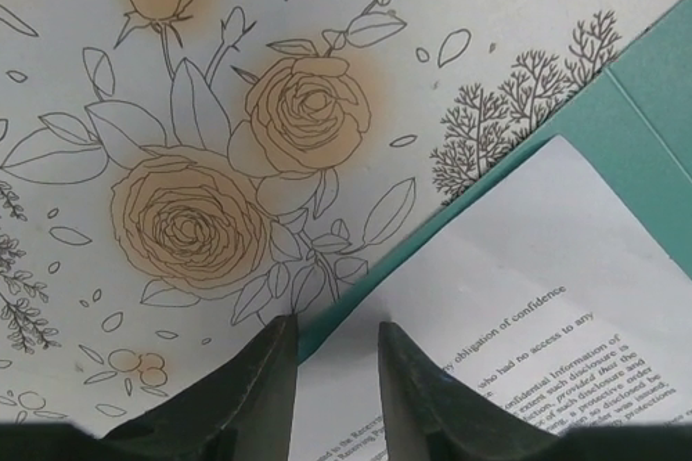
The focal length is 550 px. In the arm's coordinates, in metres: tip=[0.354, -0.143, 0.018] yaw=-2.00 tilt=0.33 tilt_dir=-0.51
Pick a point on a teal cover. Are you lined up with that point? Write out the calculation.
Teal cover: pixel (687, 123)
Spot straight below the gripper: (336, 327)
Gap right in the image ~ 0.078 m
Gap up in the image ~ 0.058 m
Image right, in the arm's axes = (cos(yaw), sin(yaw)) = (cos(-2.00), sin(-2.00)) = (-0.416, -0.909)
Image up, in the arm's axes = (-sin(yaw), cos(yaw)) = (0.909, -0.416)
Move = gap right * image right + gap up * image up = 0.078 * (-0.416, -0.909) + 0.058 * (0.909, -0.416) = (0.020, -0.095) m
New position = tip + move = (0.354, -0.143) + (0.020, -0.095) = (0.374, -0.238) m
Length of the move = sqrt(0.020**2 + (-0.095)**2) = 0.097 m
Lined up (within 0.02 m)? 0.097 >= 0.02, so no
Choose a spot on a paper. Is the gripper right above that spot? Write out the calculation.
Paper: pixel (544, 296)
Spot straight below the gripper: (336, 327)
Gap right in the image ~ 0.056 m
Gap up in the image ~ 0.010 m
Image right, in the arm's axes = (cos(yaw), sin(yaw)) = (cos(-2.00), sin(-2.00)) = (-0.416, -0.909)
Image up, in the arm's axes = (-sin(yaw), cos(yaw)) = (0.909, -0.416)
Move = gap right * image right + gap up * image up = 0.056 * (-0.416, -0.909) + 0.010 * (0.909, -0.416) = (-0.014, -0.055) m
New position = tip + move = (0.354, -0.143) + (-0.014, -0.055) = (0.340, -0.198) m
Length of the move = sqrt((-0.014)**2 + (-0.055)**2) = 0.057 m
Lined up (within 0.02 m)? 0.057 >= 0.02, so no
